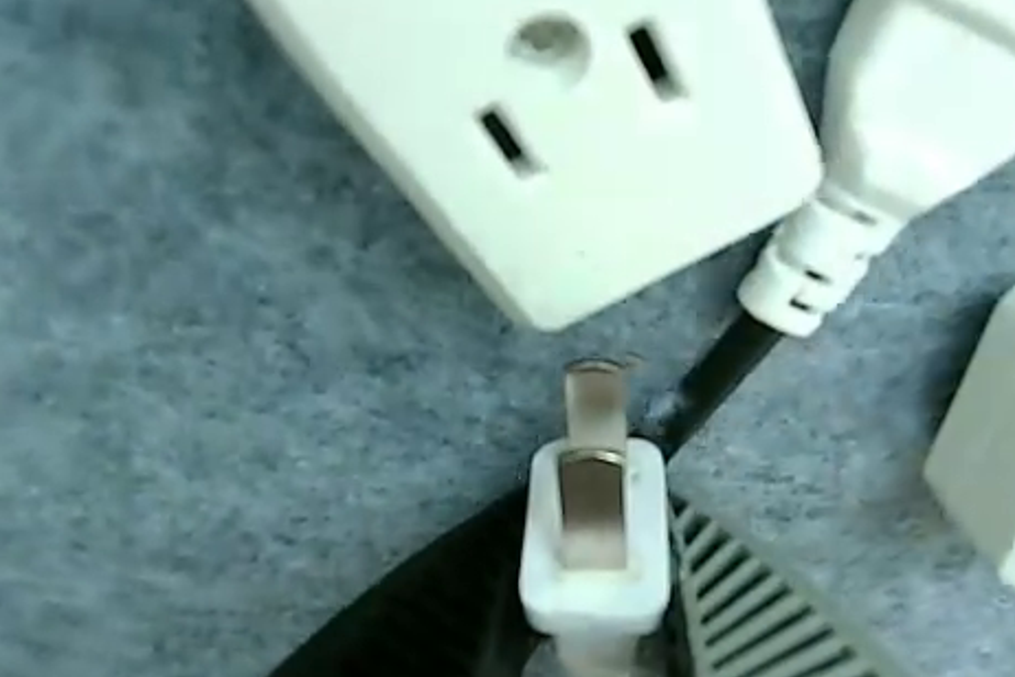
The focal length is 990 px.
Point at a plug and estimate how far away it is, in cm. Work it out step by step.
Position in the image: (594, 570)
Endpoints: (523, 556), (668, 556)
Apparent size = 668 − 523 = 145 px
Actual size ≈ 1.6 cm
Depth = focal length × actual size ÷ apparent size = 990 × 1.6 ÷ 145 = 10.9 cm
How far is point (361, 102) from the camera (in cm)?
7.4
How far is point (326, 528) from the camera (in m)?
0.132
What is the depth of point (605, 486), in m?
0.104
